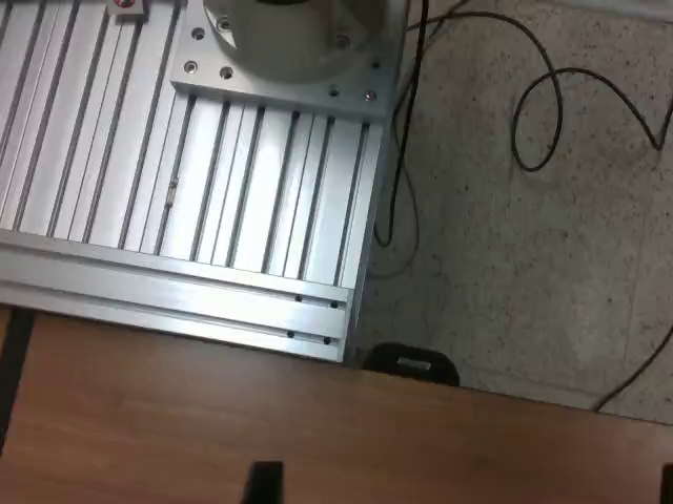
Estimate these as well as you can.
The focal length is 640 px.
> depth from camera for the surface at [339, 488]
About 54.6 cm from the camera.
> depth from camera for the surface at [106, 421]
About 56.2 cm from the camera.
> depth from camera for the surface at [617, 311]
About 123.6 cm from the camera.
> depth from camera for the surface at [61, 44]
About 56.4 cm from the camera.
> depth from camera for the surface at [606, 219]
About 127.0 cm from the camera.
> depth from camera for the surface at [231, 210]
About 52.8 cm from the camera.
